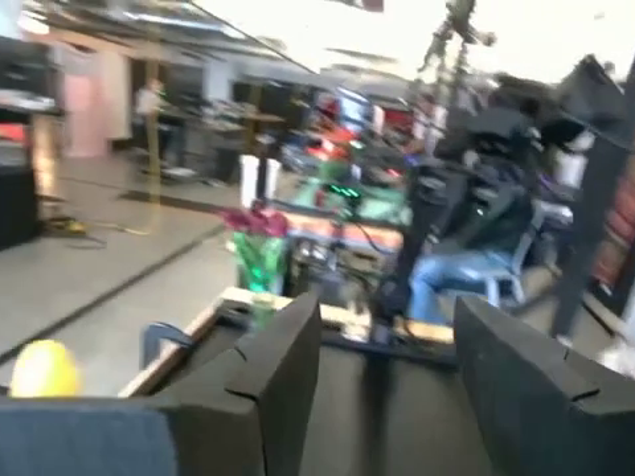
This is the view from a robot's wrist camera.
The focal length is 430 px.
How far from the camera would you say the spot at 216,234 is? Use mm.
Somewhere near 4382 mm.
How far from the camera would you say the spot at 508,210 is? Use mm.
Somewhere near 473 mm.
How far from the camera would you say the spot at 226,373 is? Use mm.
Somewhere near 66 mm.
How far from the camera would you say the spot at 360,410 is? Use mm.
Somewhere near 721 mm.
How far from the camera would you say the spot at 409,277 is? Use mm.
Somewhere near 839 mm.
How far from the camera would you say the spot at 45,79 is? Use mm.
Somewhere near 3976 mm.
